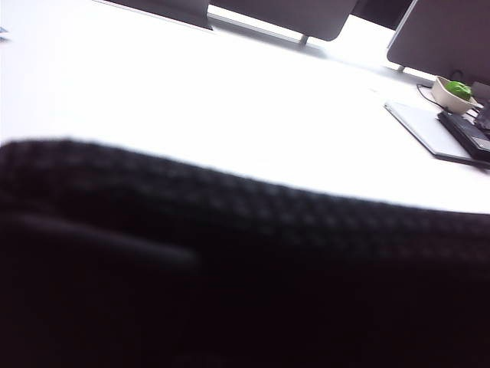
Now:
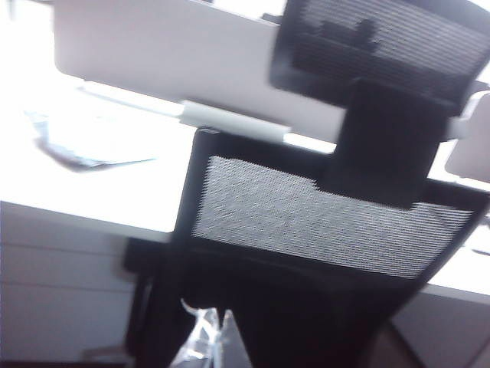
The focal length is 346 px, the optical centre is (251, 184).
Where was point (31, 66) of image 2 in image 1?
out of view
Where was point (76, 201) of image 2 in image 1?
out of view
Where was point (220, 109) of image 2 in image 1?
out of view
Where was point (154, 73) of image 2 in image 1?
out of view
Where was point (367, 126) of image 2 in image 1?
out of view
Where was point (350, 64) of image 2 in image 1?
out of view
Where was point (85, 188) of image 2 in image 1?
out of view
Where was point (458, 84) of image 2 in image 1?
out of view
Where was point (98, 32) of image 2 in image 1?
out of view
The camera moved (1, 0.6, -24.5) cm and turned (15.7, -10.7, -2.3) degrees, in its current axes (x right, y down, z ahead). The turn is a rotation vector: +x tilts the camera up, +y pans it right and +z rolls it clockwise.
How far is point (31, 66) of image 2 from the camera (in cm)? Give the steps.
Match in image 1: out of view, so can't triangulate
Depth by eye ≈ 117.4 cm
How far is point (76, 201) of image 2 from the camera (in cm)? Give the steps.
Match in image 1: out of view, so can't triangulate
Depth by eye ≈ 59.1 cm
